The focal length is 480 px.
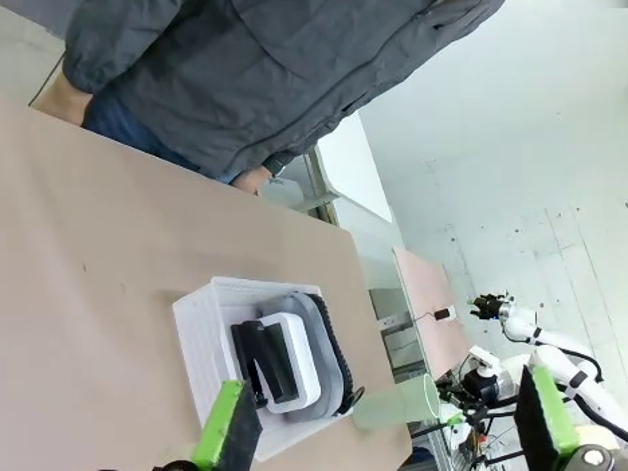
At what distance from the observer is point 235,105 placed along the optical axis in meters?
0.653

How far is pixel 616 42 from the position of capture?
8.821 feet

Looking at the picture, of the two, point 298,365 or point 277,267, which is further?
point 277,267

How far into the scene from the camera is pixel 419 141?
3.936 m

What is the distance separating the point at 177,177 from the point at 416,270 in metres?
1.878

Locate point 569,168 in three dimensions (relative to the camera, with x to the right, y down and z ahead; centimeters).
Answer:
(218.1, -59.8, 373.4)

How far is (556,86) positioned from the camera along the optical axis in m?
3.284

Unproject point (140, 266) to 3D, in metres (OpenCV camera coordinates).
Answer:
(-0.212, 0.036, 0.566)

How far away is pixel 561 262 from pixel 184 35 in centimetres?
382.4

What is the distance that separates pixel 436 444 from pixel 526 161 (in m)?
2.857

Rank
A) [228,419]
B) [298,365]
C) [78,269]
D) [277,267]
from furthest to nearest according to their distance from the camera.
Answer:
1. [277,267]
2. [298,365]
3. [78,269]
4. [228,419]

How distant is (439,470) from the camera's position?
6.412ft

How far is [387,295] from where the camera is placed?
8.110 feet

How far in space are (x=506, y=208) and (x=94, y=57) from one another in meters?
3.982

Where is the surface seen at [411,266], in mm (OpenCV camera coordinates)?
(476, 151, 2333)

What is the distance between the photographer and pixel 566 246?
365.9 centimetres

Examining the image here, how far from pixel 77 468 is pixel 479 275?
3994mm

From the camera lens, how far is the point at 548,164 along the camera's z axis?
12.603ft

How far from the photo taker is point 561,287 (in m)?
3.630

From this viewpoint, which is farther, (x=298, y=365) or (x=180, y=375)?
(x=298, y=365)

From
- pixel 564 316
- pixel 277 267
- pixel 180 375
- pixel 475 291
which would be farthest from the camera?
pixel 475 291

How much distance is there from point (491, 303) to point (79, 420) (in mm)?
2288

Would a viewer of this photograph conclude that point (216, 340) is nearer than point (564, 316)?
Yes
